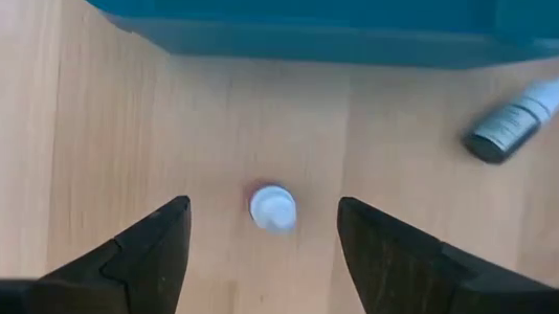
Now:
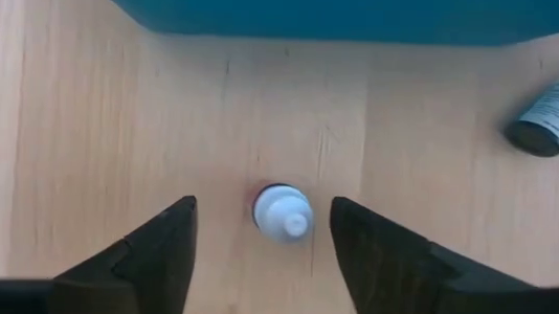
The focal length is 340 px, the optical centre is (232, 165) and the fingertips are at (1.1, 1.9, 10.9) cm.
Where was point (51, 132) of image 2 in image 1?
[82, 137]
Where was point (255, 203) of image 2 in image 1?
[251, 199]
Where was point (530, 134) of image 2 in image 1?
[481, 146]
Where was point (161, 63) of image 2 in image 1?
[175, 78]
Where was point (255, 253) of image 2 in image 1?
[251, 242]
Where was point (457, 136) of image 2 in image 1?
[423, 145]
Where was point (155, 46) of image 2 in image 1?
[170, 64]
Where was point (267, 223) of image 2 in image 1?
[261, 217]
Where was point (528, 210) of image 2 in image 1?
[479, 208]
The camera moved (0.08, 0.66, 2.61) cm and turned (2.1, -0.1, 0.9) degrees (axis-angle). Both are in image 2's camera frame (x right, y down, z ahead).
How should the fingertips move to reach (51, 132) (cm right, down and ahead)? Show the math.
In image 1: (82, 137)
Lens distortion: small
With the camera's turn undone = (82, 137) rotated by (-2.1, 0.1, -0.9) degrees = (83, 152)
Disparity in x = 83 − 51 = 32 px
Pixels from centre = 83 − 232 = -149 px
Depth = (focal length × move right − pixels from centre × move ahead) ÷ disparity = (340 × 0.08 − (-149) × 2.61) ÷ 32 = (27.2 − (-388.89)) ÷ 32 = 416.09 ÷ 32 = 13.0 cm
Right of the camera = (x − centre x) × depth ÷ focal length = (51 − 232) × 13.0 ÷ 340 = -6.9 cm
Down from the camera = (y − centre y) × depth ÷ focal length = (132 − 165) × 13.0 ÷ 340 = -1.3 cm
From the fingertips = (right, down, depth) − fingertips = (-6.9, -1.3, 13.0) − (1.1, 1.9, 10.9) = (-8.0, -3.2, 2.1) cm
Would closing now pinch that exact spot? no
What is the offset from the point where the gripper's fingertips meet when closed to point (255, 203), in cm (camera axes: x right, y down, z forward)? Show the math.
In image 1: (251, 199)
Lens distortion: small
With the camera's turn undone = (251, 199) rotated by (-2.1, 0.1, -0.9) degrees = (252, 211)
Disparity in y = 211 − 203 = 8 px, too small to triangulate
Depth by eye ≈ 12.3 cm
Right of the camera = (x − centre x) × depth ÷ focal length = (255 − 232) × 12.3 ÷ 340 = 0.8 cm
Down from the camera = (y − centre y) × depth ÷ focal length = (203 − 165) × 12.3 ÷ 340 = 1.4 cm
From the fingertips = (right, down, depth) − fingertips = (0.8, 1.4, 12.3) − (1.1, 1.9, 10.9) = (-0.3, -0.5, 1.4) cm
Would closing now pinch that exact spot? maybe
